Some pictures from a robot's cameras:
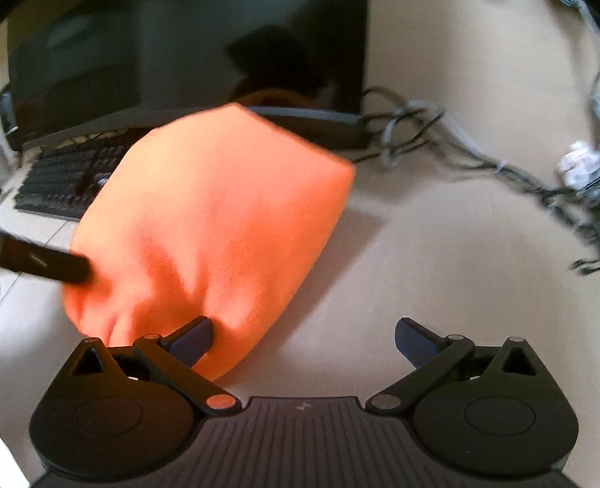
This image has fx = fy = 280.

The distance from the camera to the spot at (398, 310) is twenty centimetres.
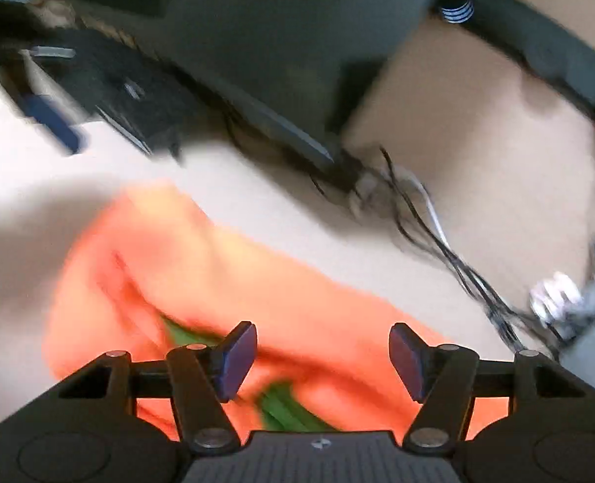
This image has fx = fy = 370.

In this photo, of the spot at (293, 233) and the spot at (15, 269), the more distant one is the spot at (293, 233).
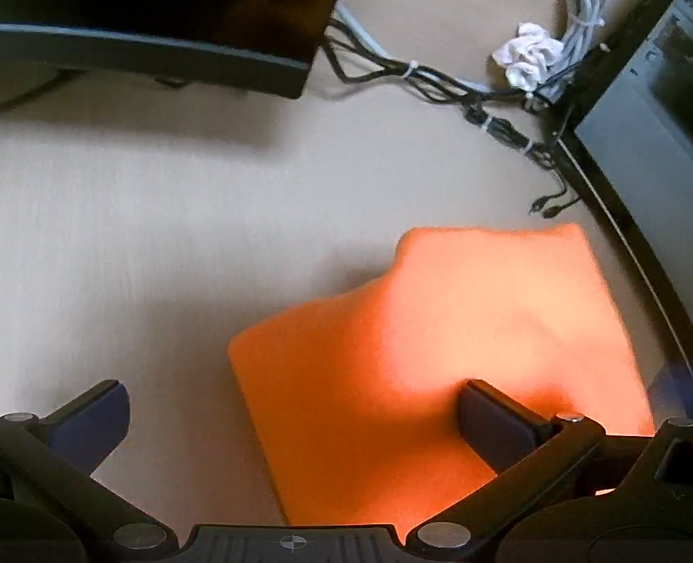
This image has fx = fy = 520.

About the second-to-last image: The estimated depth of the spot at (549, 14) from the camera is thirty-one centimetres.
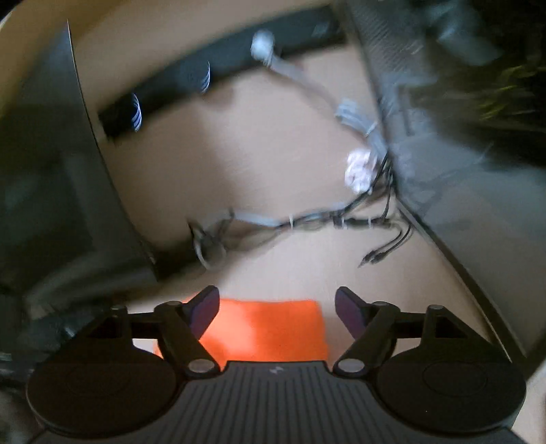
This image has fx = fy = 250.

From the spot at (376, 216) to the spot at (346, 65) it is twenty-seven centimetres.
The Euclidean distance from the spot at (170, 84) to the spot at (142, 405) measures forty-six centimetres.
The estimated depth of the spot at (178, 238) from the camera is fifty-three centimetres.
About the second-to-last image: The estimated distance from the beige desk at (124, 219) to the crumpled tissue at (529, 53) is forty-three centimetres.
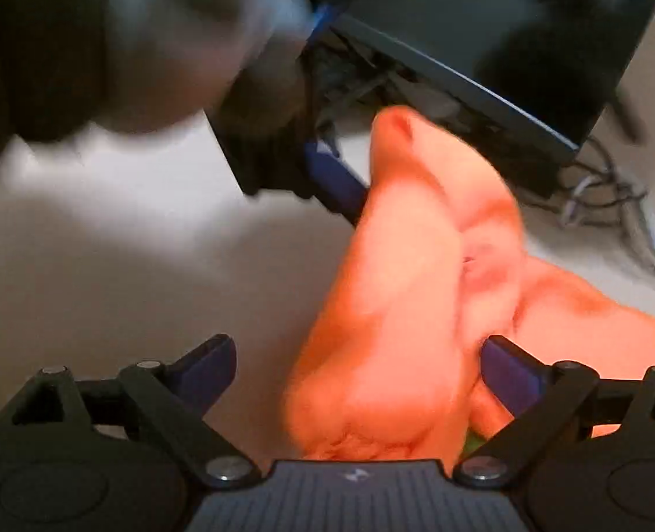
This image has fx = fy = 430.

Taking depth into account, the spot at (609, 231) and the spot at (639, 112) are fourteen centimetres apart.
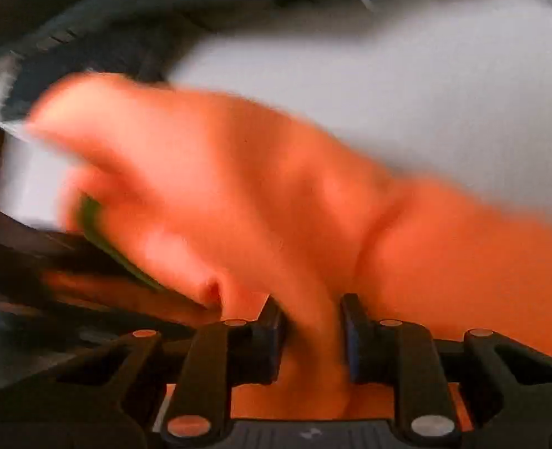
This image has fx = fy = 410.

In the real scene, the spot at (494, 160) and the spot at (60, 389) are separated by twenty-four centimetres, point to point.
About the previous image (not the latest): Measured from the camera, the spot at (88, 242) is twenty centimetres away.
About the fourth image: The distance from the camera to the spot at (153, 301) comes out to forty-five centimetres.
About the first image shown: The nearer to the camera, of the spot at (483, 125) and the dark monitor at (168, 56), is the dark monitor at (168, 56).
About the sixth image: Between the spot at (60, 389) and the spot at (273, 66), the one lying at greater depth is the spot at (273, 66).
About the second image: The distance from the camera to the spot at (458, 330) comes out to thirty-seven centimetres.
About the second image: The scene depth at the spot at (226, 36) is thirty-three centimetres.
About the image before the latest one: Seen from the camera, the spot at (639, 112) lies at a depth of thirty-seven centimetres.
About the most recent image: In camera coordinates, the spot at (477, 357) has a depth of eight centimetres.
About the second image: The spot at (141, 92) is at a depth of thirty-nine centimetres.
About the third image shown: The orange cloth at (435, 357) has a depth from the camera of fourteen centimetres.
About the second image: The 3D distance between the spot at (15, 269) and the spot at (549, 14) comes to sixty centimetres.
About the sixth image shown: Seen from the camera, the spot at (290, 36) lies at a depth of thirty-eight centimetres.
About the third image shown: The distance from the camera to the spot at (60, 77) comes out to twenty-seven centimetres.
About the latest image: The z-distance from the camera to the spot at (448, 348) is nine centimetres.
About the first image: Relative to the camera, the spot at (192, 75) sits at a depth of seventeen centimetres.
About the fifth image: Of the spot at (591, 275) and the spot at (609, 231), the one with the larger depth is the spot at (609, 231).
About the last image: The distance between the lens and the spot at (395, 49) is thirty-one centimetres.
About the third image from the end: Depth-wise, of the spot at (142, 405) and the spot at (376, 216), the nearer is the spot at (142, 405).
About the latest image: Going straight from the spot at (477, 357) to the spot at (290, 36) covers thirty-seven centimetres.
